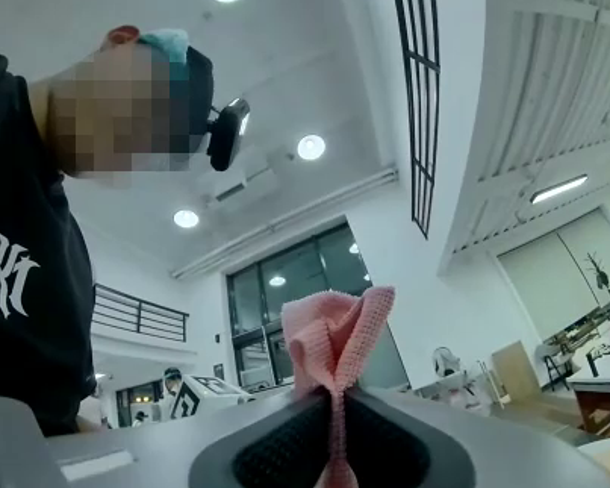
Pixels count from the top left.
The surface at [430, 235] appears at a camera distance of 344 cm.
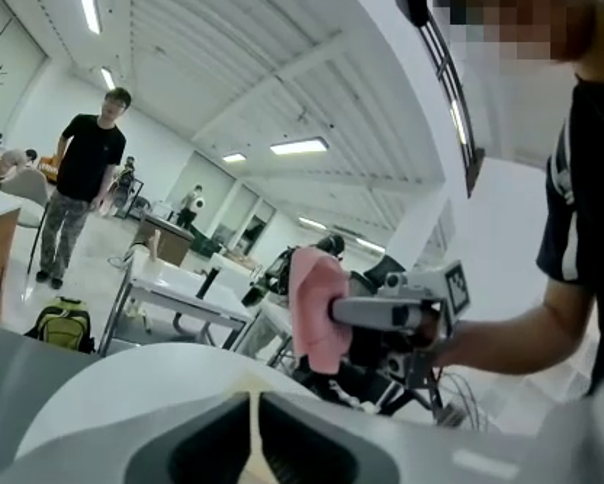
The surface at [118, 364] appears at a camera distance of 17 cm.
